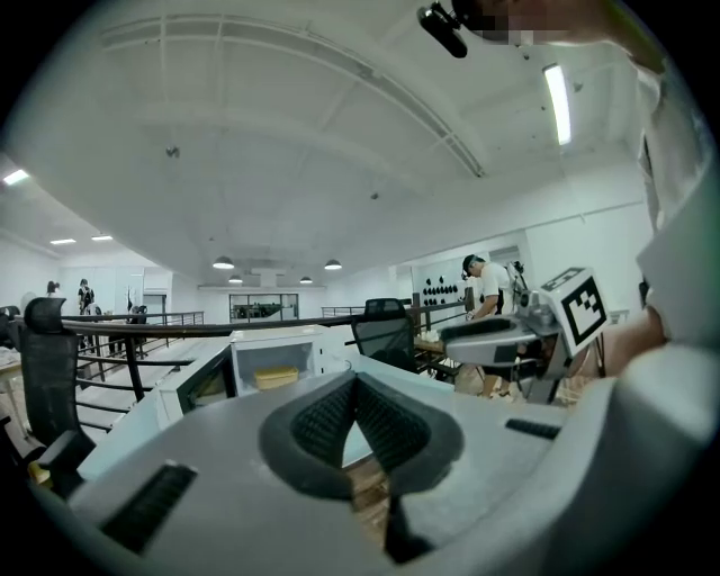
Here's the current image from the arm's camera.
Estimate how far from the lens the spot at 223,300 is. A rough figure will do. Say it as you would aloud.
Five hundred fifty-nine centimetres
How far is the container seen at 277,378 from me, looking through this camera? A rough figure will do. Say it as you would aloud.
Fifty-eight centimetres
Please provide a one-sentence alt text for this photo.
A fisheye view past a gripper's dark, textured fingers shows a bright indoor workspace with office chairs, railings and people in the background.
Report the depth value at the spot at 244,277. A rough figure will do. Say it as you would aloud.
Five hundred eighty-nine centimetres
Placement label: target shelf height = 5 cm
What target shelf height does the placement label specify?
5 cm
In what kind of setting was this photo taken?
A large, white-walled indoor workspace
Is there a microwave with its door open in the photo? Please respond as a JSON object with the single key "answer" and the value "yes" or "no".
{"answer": "yes"}
